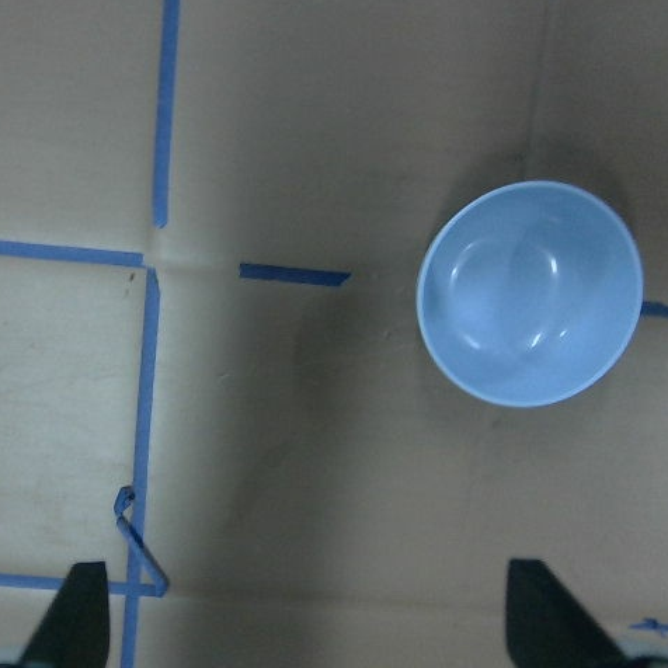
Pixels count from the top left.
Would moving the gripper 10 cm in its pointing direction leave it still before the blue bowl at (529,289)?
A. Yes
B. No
A
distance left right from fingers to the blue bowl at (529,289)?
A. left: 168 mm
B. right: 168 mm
B
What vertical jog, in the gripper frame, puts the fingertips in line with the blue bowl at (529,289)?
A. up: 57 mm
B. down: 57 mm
A
